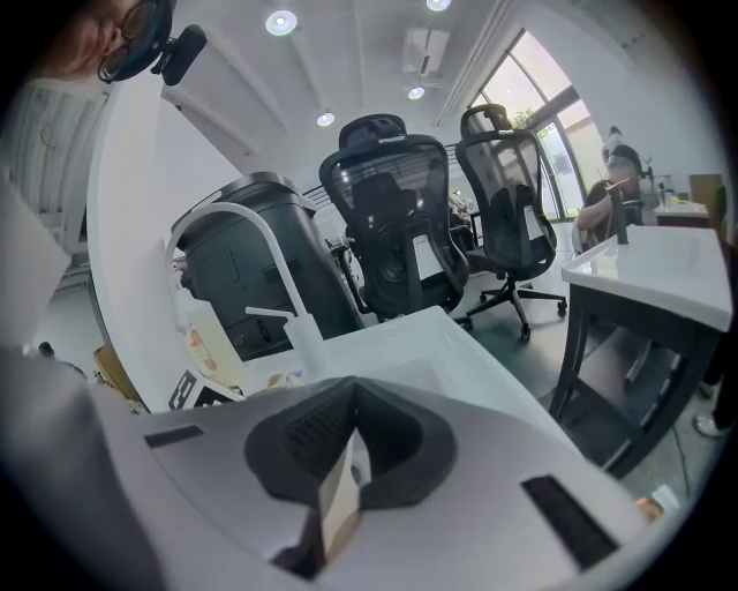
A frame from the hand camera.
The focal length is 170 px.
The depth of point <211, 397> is 12.7 cm.
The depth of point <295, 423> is 6.0 cm.
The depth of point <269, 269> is 50.9 cm.
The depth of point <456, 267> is 68.8 cm.
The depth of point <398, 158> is 52.8 cm.
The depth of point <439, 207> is 63.1 cm.
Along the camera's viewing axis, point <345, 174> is 52.8 cm out.
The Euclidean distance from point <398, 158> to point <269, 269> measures 59.0 cm.
